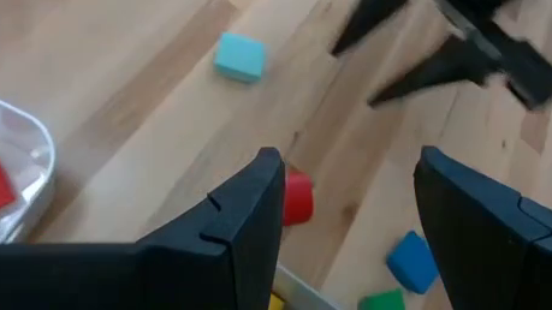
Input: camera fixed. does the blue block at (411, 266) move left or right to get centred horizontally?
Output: left
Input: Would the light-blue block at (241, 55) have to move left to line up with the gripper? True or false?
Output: false
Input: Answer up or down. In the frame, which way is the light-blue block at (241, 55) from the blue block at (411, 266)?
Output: up
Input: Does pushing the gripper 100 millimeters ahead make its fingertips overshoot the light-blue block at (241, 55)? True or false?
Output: false
